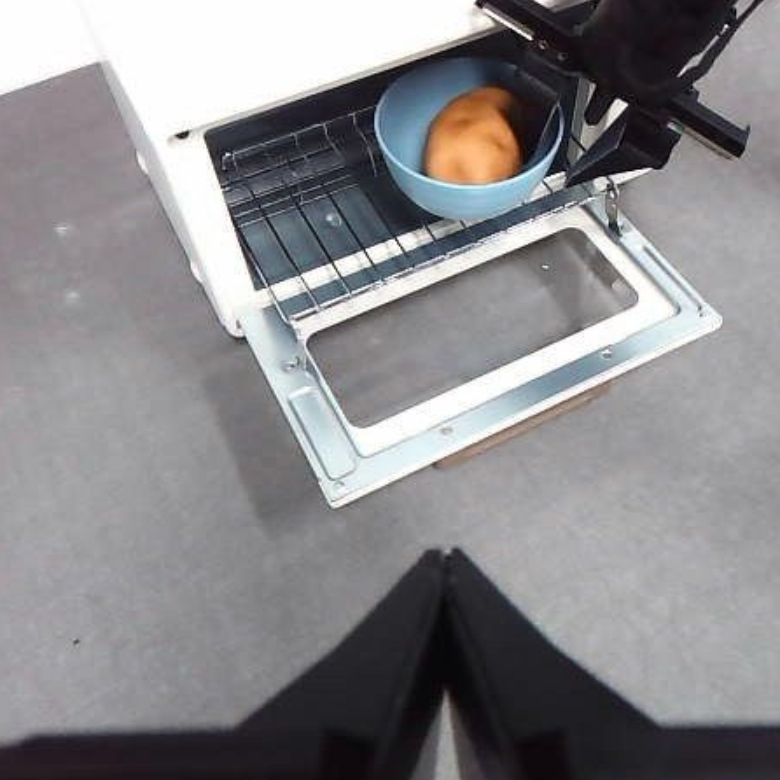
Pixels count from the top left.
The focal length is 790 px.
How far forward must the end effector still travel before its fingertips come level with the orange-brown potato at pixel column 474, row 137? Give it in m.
Around 0.431 m forward.
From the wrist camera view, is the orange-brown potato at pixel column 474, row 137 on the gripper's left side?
no
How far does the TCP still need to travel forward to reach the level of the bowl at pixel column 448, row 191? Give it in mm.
Close to 410 mm.
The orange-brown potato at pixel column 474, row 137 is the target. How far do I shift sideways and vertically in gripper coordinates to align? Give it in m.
It's 0.019 m right and 0.060 m up in the gripper's frame.
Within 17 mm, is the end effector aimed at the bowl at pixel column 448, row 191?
no
